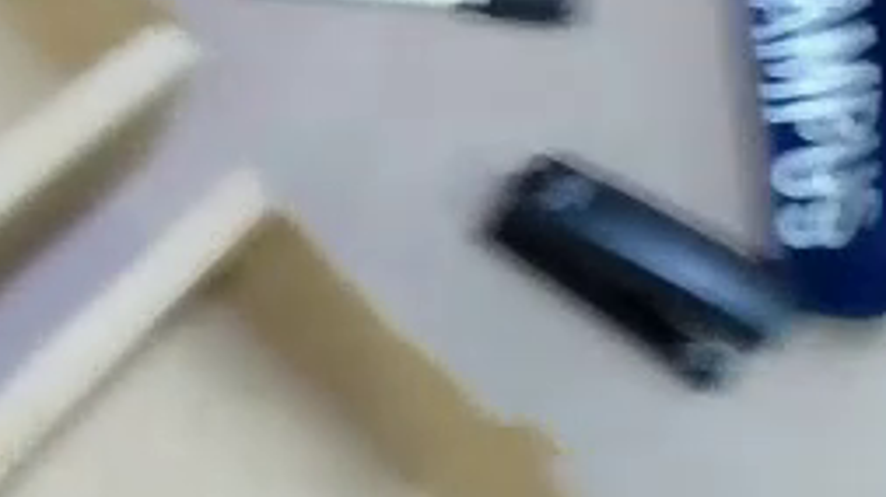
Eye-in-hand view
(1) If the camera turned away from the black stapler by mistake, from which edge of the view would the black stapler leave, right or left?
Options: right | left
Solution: right
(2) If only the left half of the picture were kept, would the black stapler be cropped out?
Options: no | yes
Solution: yes
